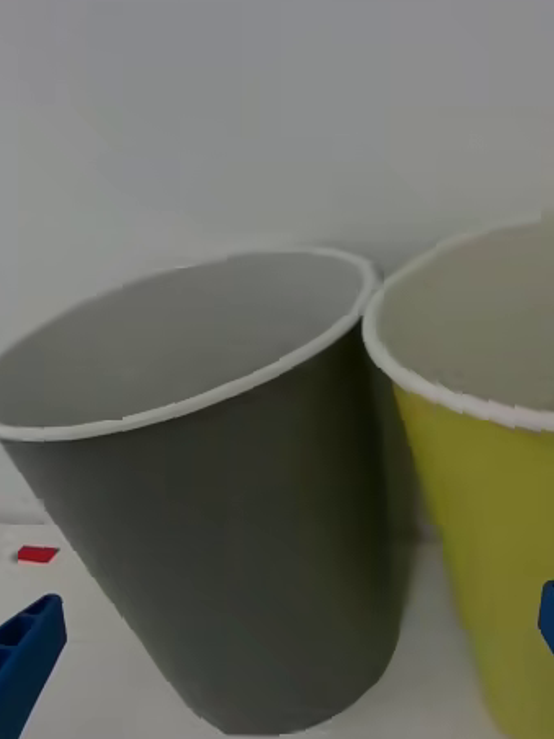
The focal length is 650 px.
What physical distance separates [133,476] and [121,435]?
0.83 inches

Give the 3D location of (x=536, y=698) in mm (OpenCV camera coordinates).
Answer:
(114, 144, 264)

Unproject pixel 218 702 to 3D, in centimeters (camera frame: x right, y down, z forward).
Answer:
(-3.3, 18.3, 33.9)

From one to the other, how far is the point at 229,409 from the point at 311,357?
1.52 inches

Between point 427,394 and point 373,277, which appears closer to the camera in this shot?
point 427,394

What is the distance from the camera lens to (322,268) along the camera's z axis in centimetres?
35.7

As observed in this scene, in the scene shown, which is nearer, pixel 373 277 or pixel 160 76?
pixel 373 277

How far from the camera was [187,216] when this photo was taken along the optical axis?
0.410 m

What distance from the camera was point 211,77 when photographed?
37.1 centimetres

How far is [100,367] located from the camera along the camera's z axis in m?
0.387

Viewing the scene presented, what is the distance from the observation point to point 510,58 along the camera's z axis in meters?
0.317

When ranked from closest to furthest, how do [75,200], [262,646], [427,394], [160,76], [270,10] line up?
[427,394]
[262,646]
[270,10]
[160,76]
[75,200]

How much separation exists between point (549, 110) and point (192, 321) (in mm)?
228

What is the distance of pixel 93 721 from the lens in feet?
1.287

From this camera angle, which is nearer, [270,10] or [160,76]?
[270,10]

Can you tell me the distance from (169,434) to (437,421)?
0.320ft

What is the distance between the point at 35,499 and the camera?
0.607m

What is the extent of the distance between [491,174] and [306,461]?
0.187 m

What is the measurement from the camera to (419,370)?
28.1cm

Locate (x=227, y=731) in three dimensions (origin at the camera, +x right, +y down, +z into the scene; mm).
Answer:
(-29, 212, 359)

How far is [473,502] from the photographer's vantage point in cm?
21.7

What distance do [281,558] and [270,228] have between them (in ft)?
0.664

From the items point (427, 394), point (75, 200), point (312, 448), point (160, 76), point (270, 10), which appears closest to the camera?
point (427, 394)
